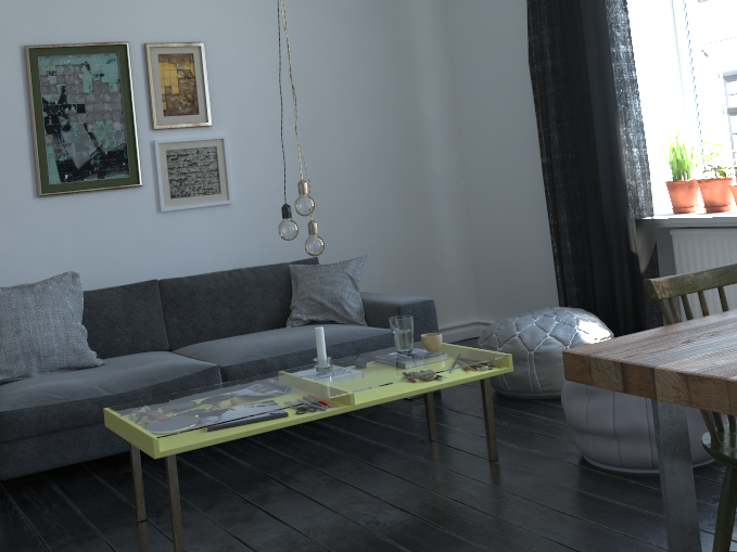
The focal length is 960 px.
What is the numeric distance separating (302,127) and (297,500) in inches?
111

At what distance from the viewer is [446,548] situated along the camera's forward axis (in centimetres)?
300

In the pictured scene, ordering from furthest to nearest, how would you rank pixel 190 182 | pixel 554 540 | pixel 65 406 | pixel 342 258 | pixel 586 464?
pixel 342 258 > pixel 190 182 > pixel 65 406 > pixel 586 464 > pixel 554 540

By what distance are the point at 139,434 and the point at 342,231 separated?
2.98 metres

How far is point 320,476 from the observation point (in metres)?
3.84

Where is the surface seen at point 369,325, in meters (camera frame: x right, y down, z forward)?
(0.01, 0.26, 5.16)

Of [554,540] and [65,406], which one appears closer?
[554,540]

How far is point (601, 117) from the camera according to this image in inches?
196

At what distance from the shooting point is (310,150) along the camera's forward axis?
5872mm

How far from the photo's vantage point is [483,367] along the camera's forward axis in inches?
146

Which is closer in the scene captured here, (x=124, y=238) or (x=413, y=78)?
(x=124, y=238)

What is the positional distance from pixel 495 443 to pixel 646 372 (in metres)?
1.99

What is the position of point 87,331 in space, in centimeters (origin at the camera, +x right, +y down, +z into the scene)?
(-139, 27, 482)

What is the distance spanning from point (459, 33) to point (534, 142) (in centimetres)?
102

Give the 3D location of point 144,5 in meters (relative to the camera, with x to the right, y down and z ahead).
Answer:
(-1.28, -1.54, 5.32)

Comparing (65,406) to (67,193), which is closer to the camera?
(65,406)

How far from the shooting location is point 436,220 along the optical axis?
6344 mm

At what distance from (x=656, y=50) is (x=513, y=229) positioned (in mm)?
1451

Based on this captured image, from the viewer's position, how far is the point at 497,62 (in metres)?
5.91

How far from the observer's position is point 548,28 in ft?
17.2

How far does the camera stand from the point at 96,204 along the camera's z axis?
525cm

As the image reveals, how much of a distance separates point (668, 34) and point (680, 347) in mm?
3730

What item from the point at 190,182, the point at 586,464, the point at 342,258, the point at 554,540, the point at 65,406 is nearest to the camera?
the point at 554,540
